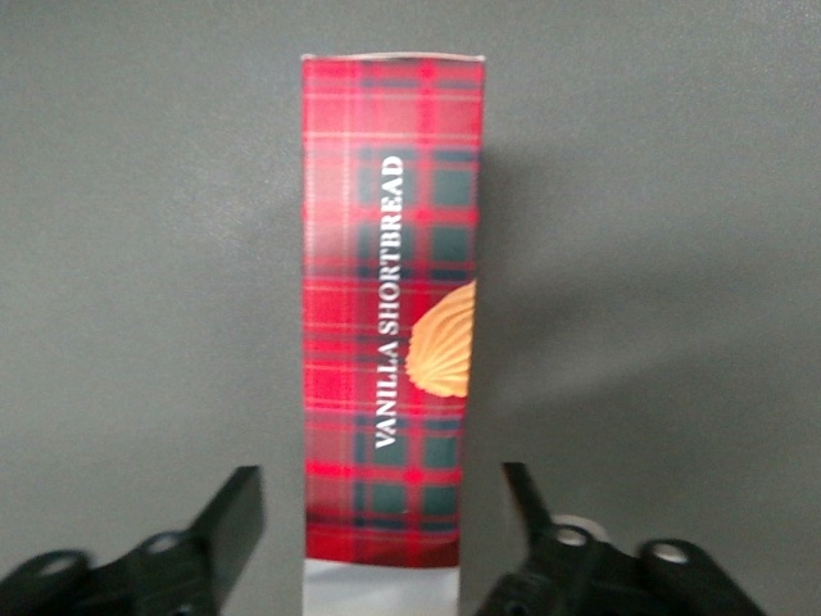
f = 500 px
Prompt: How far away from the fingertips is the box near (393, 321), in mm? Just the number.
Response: 70

